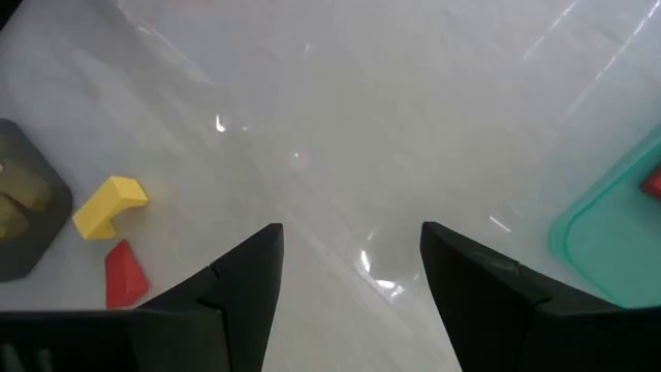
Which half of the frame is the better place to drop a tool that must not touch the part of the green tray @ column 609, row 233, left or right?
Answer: left
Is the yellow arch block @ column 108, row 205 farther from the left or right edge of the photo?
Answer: right
